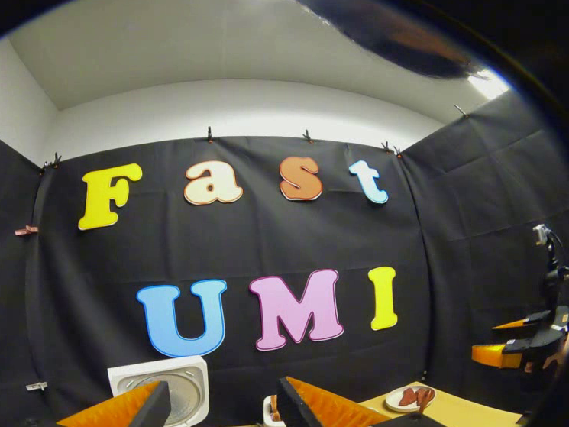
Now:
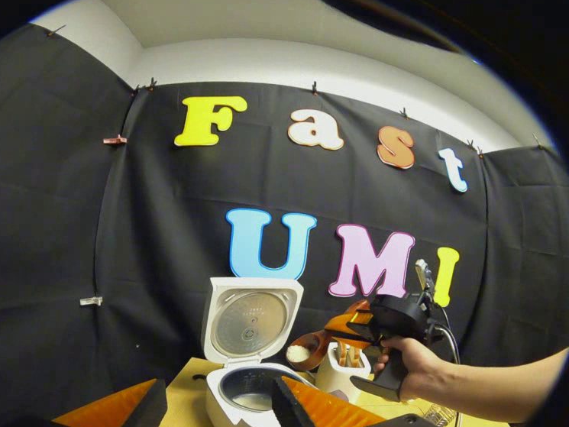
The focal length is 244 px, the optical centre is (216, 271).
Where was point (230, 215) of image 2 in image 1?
[140, 295]
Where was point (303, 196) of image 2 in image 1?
[209, 260]
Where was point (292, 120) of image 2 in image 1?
[188, 178]
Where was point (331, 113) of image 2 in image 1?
[227, 160]
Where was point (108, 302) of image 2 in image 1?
[54, 385]
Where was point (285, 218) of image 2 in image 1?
[193, 287]
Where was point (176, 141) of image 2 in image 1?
[80, 225]
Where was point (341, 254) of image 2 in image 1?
[260, 310]
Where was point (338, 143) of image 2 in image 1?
[237, 192]
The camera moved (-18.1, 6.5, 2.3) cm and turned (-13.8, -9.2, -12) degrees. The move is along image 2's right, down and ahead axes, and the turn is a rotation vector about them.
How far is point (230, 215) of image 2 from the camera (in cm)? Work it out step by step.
Same point in image 1: (140, 295)
Lens distortion: too large to triangulate
Estimated depth ≈ 86.5 cm
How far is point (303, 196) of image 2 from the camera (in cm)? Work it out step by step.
Same point in image 1: (209, 260)
Lens distortion: too large to triangulate
Estimated depth ≈ 82.2 cm
